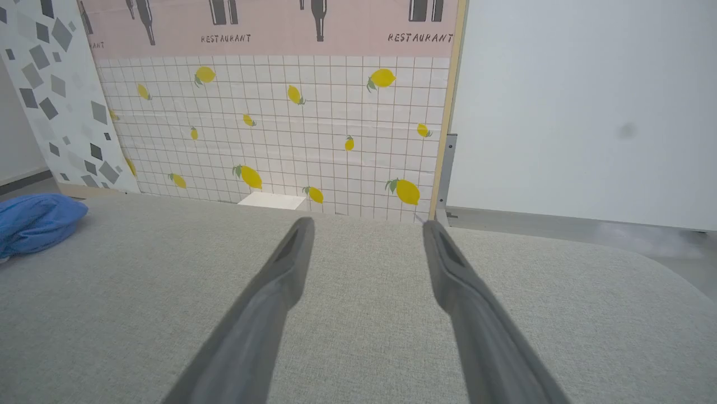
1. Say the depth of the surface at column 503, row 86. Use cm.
about 87.0 cm
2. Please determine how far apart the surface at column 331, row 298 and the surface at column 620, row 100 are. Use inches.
about 42.0 in
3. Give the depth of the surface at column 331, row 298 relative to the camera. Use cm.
about 29.1 cm
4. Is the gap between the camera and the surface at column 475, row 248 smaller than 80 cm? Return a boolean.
true
